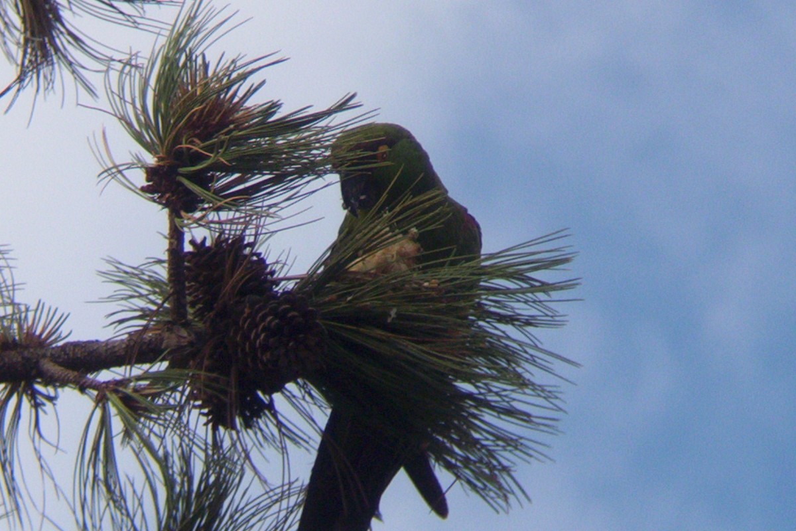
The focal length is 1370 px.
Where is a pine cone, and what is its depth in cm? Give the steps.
Pixel: (278, 339)
Edges: (274, 298), (281, 388)
Span in the image = sqrt((281 - 274)^2 + (388 - 298)^2) = 90 px
Real span ≈ 5.8 cm
Depth = focal length * real span / span in the image = 1370 * 5.8 / 90 = 88.3 cm
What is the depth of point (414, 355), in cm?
91.0
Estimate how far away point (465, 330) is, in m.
0.916
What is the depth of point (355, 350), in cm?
92.5
